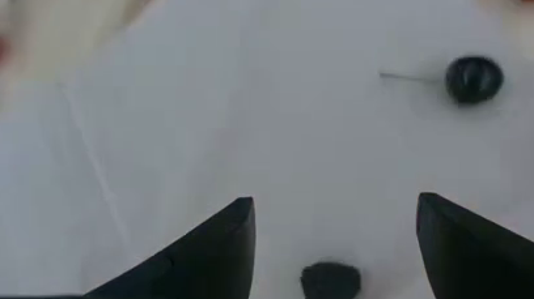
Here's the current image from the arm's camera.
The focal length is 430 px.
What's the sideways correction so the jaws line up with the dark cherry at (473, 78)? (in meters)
0.071 m to the right.
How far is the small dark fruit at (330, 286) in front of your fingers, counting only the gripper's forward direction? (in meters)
0.063 m.
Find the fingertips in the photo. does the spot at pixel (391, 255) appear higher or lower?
Lower.
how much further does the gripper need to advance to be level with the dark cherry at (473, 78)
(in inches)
3.7 in.
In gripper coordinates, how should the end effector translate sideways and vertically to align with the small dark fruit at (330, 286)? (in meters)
0.006 m to the right, then 0.075 m down.
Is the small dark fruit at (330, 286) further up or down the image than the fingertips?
Down.
